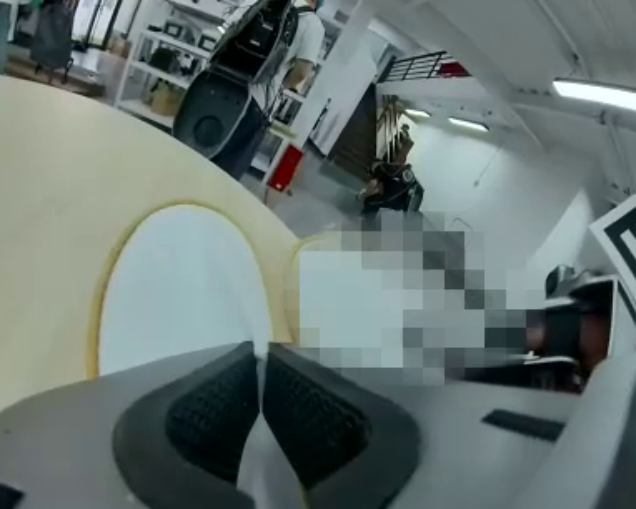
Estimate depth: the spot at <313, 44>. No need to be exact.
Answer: Around 1077 mm.
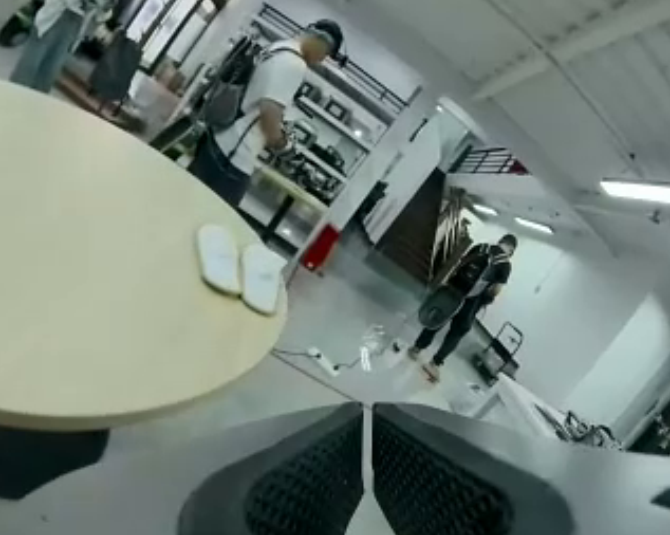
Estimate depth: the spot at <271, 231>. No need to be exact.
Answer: Around 2569 mm.
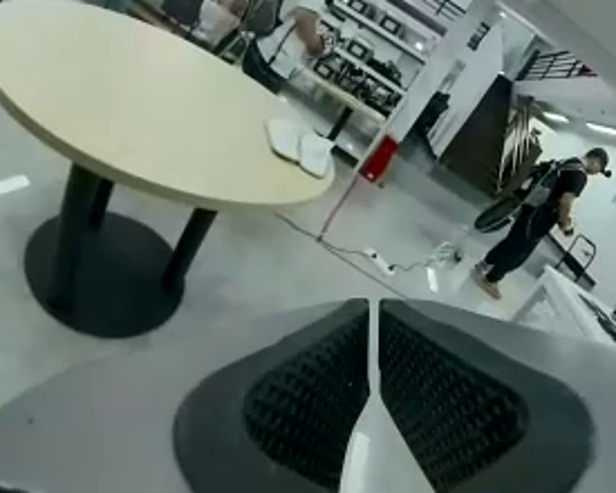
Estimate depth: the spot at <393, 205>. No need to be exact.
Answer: Around 3414 mm.
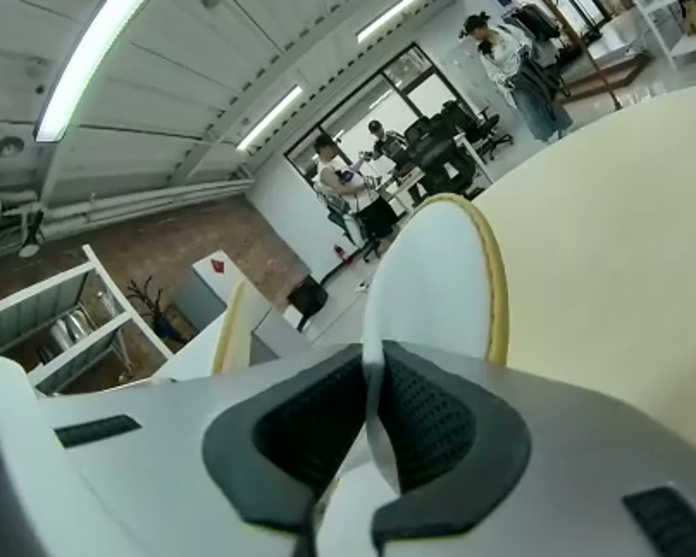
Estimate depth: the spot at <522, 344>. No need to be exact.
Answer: Around 306 mm.
